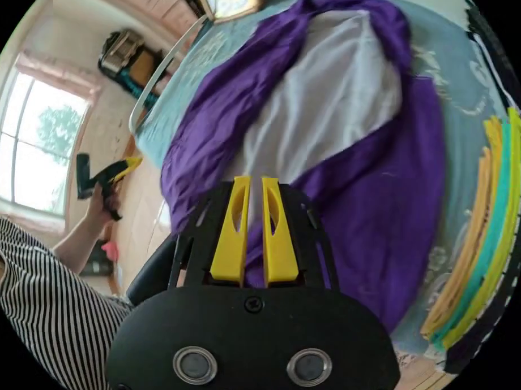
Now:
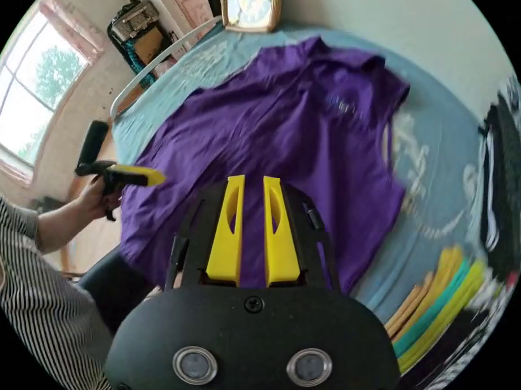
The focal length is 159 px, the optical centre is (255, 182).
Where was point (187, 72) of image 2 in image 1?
[195, 66]
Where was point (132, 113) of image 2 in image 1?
[152, 118]
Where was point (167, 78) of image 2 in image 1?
[178, 77]
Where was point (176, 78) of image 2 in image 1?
[186, 74]
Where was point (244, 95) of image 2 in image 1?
[260, 53]
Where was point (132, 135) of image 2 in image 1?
[160, 132]
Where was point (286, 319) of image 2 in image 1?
on the gripper
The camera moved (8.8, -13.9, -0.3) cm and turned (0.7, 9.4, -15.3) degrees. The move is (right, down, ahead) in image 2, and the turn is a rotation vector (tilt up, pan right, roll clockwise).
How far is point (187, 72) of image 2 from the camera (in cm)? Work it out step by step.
Match in image 1: (195, 66)
Lens distortion: too large to triangulate
Depth by eye ≈ 64.1 cm
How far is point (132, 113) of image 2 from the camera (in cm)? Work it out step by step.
Match in image 1: (152, 118)
Lens distortion: too large to triangulate
Depth by eye ≈ 67.7 cm
